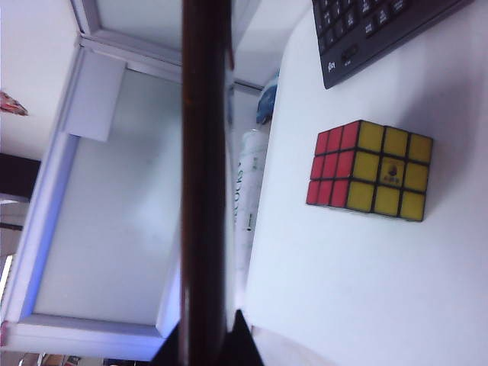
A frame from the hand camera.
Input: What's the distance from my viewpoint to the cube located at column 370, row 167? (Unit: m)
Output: Its depth is about 0.222 meters.
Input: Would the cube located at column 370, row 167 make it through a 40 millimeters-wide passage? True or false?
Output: false
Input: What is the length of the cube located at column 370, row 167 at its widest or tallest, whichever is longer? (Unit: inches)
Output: It's about 3.2 inches long.
